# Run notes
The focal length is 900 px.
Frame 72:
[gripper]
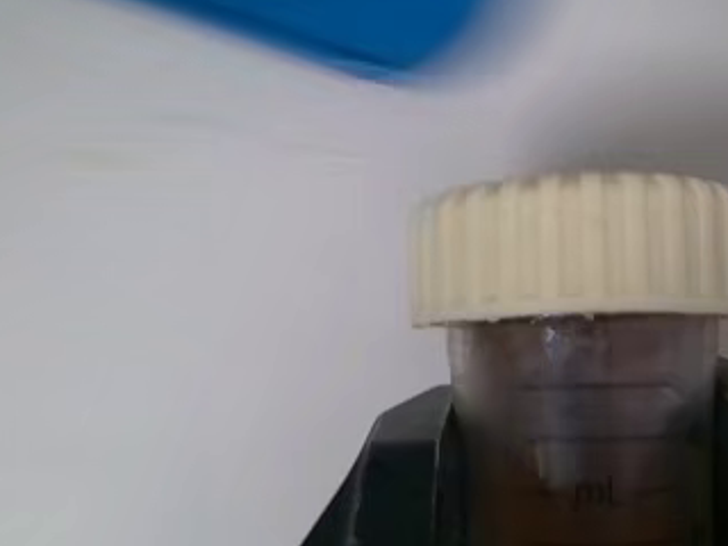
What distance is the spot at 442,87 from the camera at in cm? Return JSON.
{"value_cm": 12.1}
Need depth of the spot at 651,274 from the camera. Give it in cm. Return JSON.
{"value_cm": 7.5}
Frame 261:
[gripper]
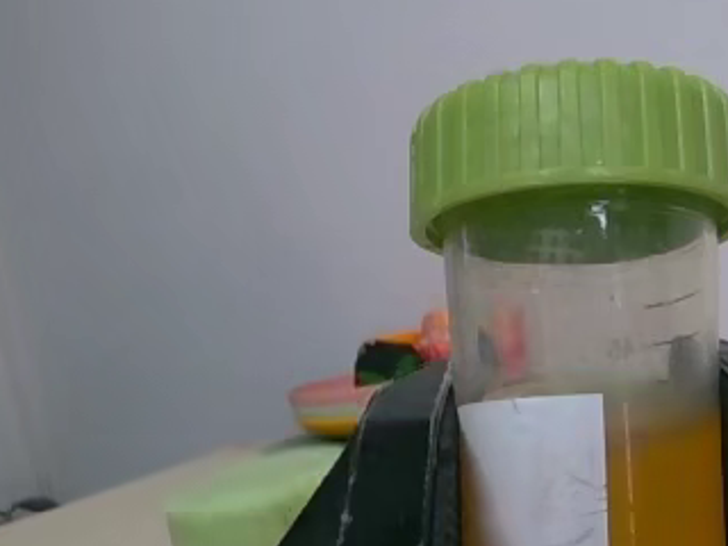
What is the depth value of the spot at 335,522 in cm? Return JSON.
{"value_cm": 6.6}
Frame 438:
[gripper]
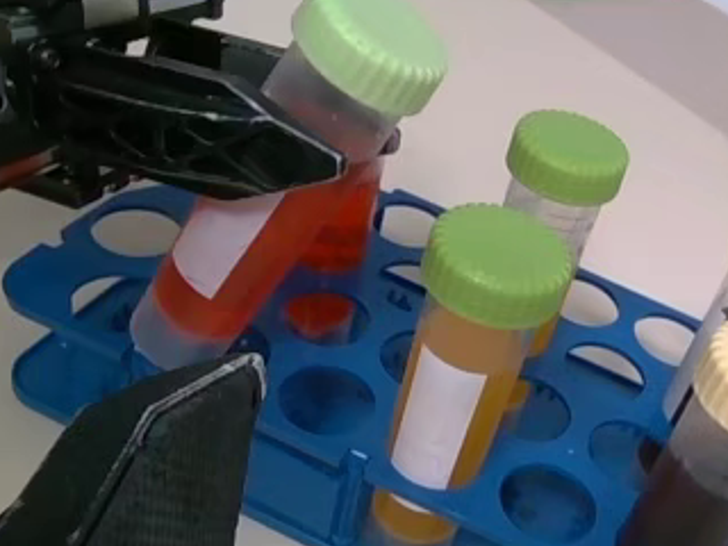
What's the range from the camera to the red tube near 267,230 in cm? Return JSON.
{"value_cm": 23.4}
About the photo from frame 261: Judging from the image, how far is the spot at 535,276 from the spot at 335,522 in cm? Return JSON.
{"value_cm": 2.7}
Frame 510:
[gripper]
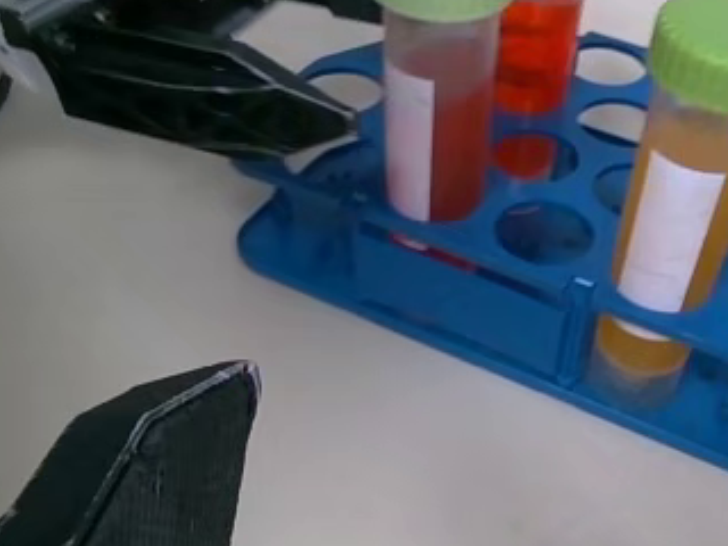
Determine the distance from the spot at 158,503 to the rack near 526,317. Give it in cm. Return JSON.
{"value_cm": 18.8}
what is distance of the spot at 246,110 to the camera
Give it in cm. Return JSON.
{"value_cm": 22.8}
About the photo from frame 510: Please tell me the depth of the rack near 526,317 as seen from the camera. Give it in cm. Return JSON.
{"value_cm": 25.3}
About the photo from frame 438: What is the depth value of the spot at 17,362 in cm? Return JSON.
{"value_cm": 30.5}
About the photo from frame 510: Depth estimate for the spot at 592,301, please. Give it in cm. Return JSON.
{"value_cm": 23.6}
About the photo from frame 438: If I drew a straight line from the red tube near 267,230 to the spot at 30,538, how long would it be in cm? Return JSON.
{"value_cm": 17.1}
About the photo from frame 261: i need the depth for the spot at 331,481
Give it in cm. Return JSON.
{"value_cm": 7.0}
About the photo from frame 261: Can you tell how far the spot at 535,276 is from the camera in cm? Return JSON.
{"value_cm": 7.7}
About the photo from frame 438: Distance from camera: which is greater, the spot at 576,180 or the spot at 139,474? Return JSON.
{"value": "spot at 576,180"}
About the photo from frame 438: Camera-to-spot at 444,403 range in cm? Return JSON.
{"value_cm": 22.3}
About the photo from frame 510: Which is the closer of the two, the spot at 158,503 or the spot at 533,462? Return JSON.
{"value": "spot at 158,503"}
